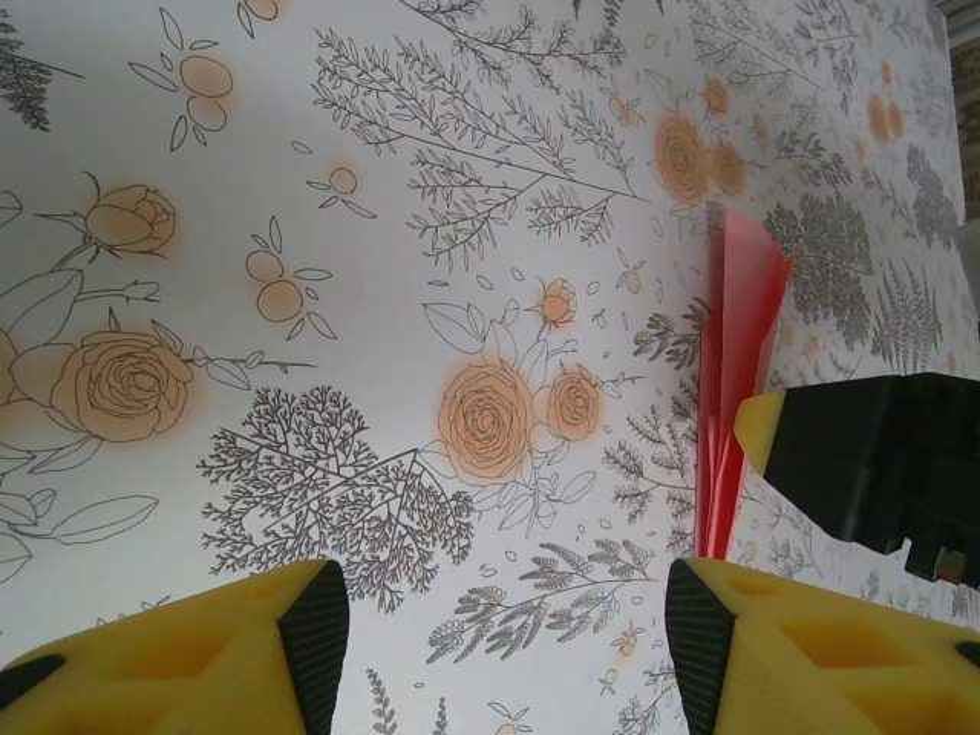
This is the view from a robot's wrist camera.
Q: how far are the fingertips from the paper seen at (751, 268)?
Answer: 0.262 metres
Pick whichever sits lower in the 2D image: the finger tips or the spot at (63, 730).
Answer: the spot at (63, 730)
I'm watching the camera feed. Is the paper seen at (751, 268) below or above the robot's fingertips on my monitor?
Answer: above
